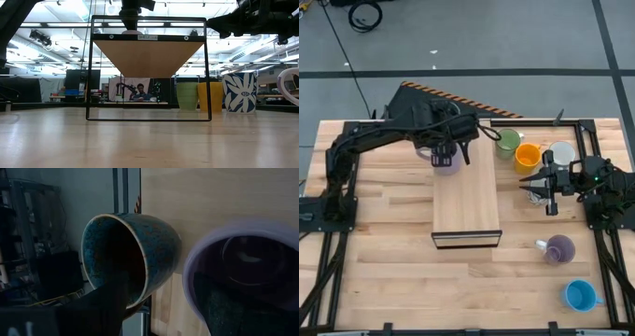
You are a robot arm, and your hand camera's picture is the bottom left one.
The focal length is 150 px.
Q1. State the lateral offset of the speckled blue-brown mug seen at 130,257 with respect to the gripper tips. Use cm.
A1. left: 3.7 cm

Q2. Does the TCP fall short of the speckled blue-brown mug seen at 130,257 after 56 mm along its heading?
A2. yes

